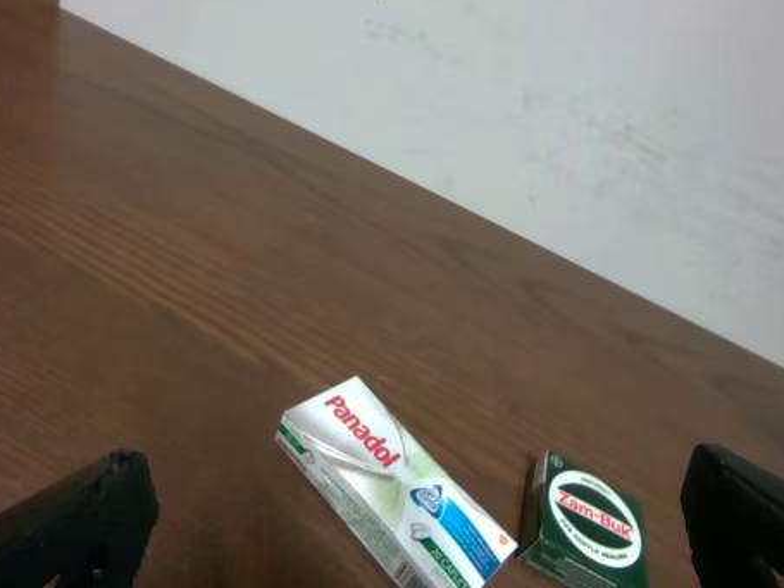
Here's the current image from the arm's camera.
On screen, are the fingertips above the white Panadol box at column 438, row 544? Yes.
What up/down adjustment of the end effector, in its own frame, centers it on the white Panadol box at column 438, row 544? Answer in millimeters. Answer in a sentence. The up/down move of the end effector in its own frame that lines it up with the white Panadol box at column 438, row 544 is 140 millimetres down.
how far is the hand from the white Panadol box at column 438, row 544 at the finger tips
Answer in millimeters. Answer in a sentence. The white Panadol box at column 438, row 544 lies roughly 172 millimetres from the fingertips.
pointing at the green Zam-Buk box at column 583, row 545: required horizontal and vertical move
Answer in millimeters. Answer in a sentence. The end effector points straight at the green Zam-Buk box at column 583, row 545 after shifting 90 millimetres to the right and 172 millimetres down.
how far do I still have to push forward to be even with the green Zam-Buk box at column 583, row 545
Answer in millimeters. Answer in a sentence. The axial distance from the jaws to the green Zam-Buk box at column 583, row 545 is 122 millimetres.
